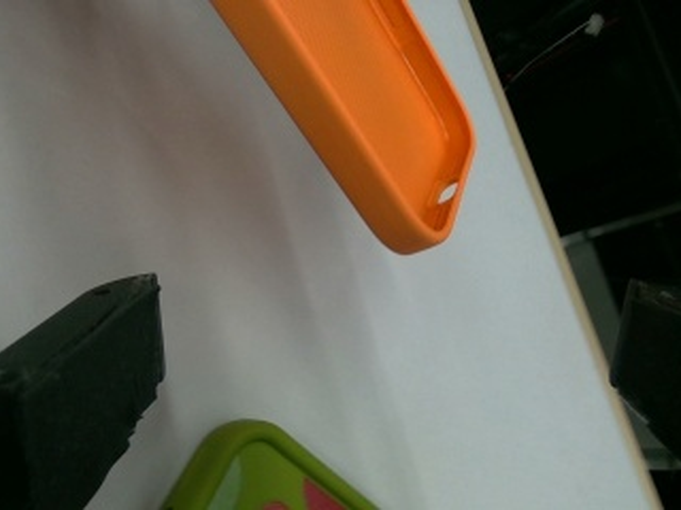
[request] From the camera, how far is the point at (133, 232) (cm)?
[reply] ~14.1 cm
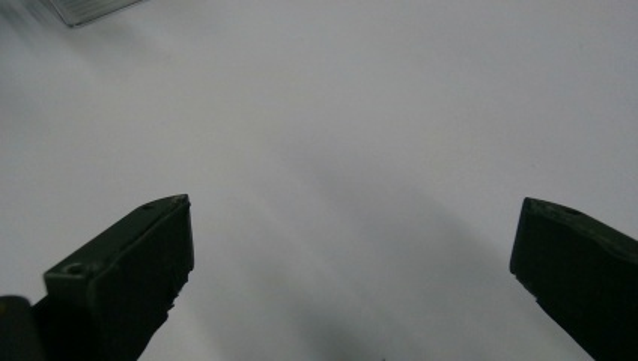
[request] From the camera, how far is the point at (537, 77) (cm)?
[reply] ~22.3 cm
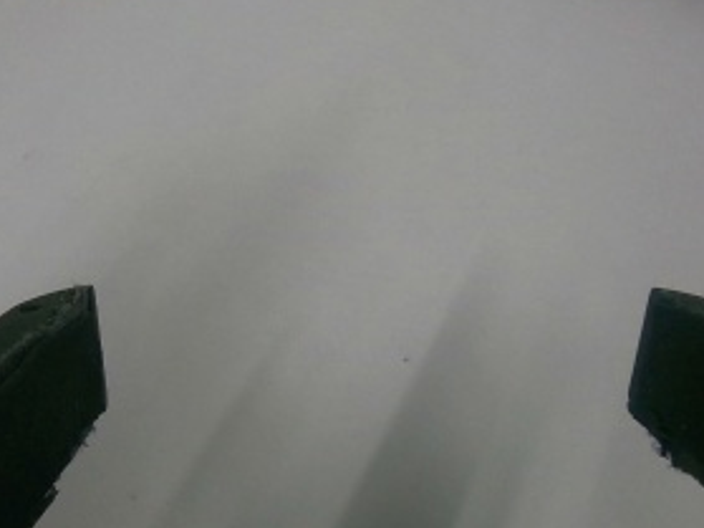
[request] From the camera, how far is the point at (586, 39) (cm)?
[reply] ~21.4 cm
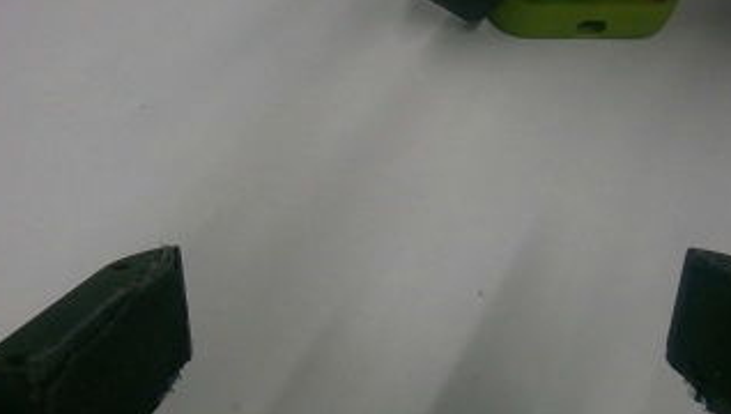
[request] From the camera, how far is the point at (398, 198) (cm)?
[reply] ~15.9 cm
